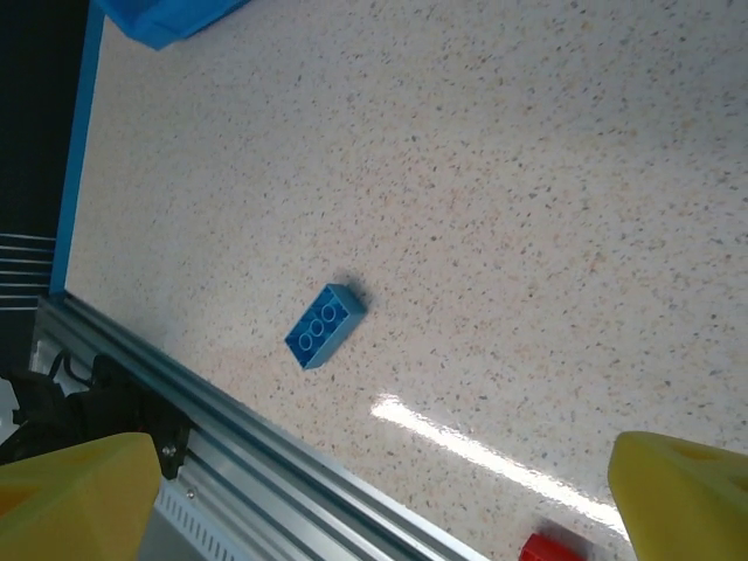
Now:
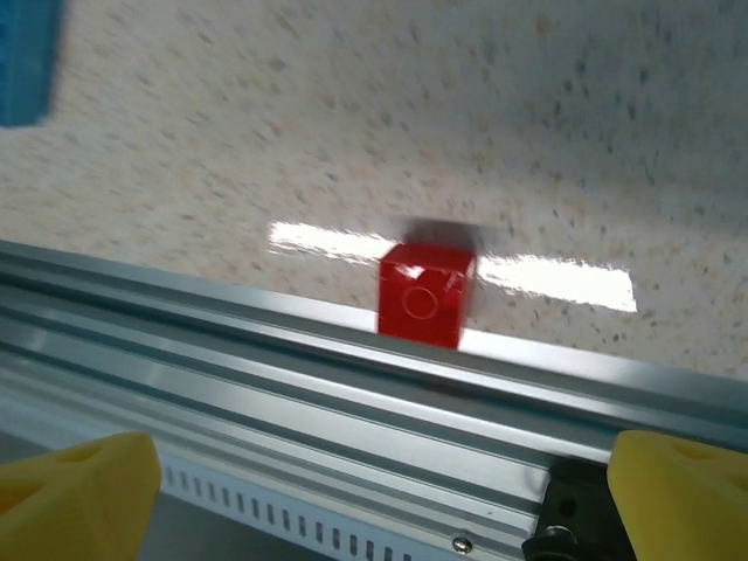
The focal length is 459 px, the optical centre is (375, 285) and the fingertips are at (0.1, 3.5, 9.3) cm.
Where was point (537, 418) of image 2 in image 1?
out of view
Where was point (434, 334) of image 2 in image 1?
out of view
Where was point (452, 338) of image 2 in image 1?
out of view
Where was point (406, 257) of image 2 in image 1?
[539, 548]
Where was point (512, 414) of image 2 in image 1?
out of view
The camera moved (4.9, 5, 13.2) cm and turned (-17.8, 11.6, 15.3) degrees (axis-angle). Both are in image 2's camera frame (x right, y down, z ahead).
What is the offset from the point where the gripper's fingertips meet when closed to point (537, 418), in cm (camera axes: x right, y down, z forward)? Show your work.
In image 1: out of view, so can't triangulate
Depth ≈ 19.9 cm
Right of the camera = (x - centre x) * depth / focal length = (537 - 375) * 19.9 / 459 = 7.0 cm
Down from the camera = (y - centre y) * depth / focal length = (418 - 285) * 19.9 / 459 = 5.8 cm
Offset = (right, down, depth) - fingertips = (7.0, 5.8, 19.9) - (0.1, 3.5, 9.3) = (6.9, 2.3, 10.6) cm
Would the fingertips close on that exact spot? no
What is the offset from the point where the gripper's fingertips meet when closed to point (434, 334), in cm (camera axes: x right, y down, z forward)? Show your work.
In image 1: out of view, so can't triangulate
Depth ≈ 16.7 cm
Right of the camera = (x - centre x) * depth / focal length = (434 - 375) * 16.7 / 459 = 2.1 cm
Down from the camera = (y - centre y) * depth / focal length = (334 - 285) * 16.7 / 459 = 1.8 cm
Offset = (right, down, depth) - fingertips = (2.1, 1.8, 16.7) - (0.1, 3.5, 9.3) = (2.0, -1.7, 7.4) cm
Would the fingertips close on that exact spot? no
